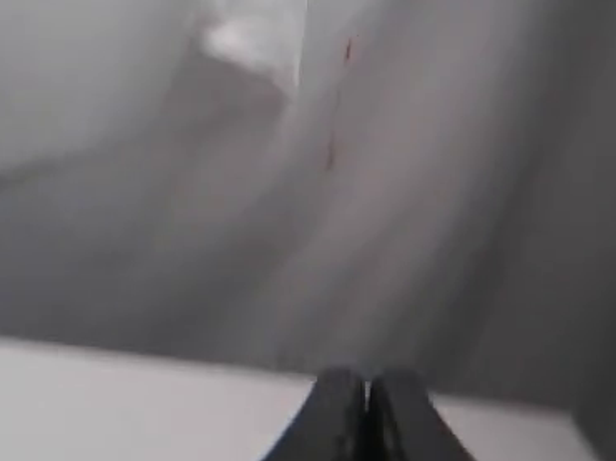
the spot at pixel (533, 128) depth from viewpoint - 39.4 inches
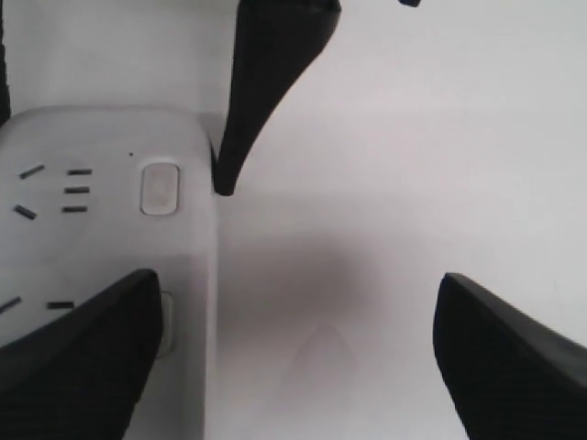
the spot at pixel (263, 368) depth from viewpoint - 6.1 inches
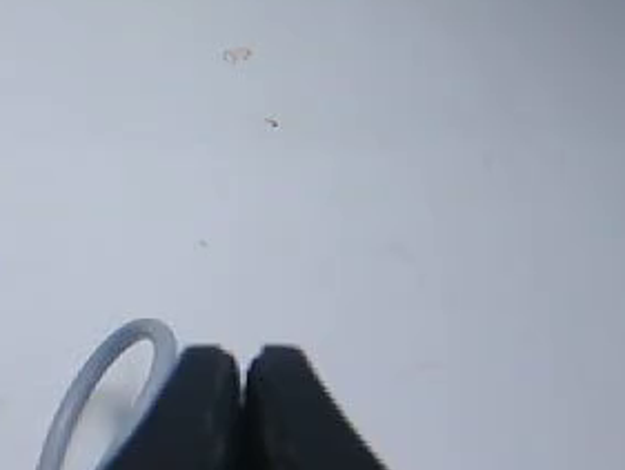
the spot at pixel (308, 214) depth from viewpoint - 18.9 inches
